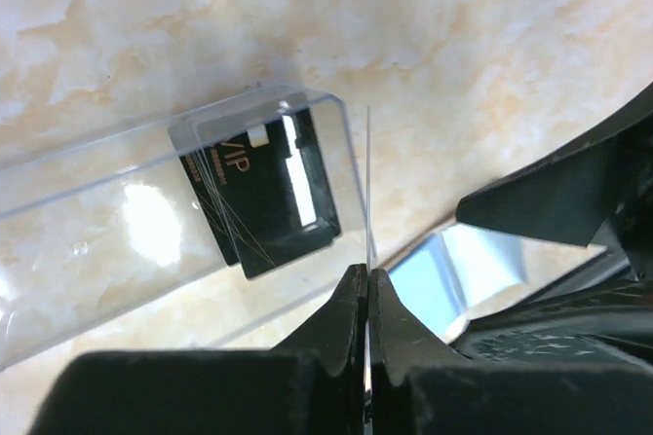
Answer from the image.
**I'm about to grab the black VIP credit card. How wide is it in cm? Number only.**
6.9

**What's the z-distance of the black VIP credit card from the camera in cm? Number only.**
20.7

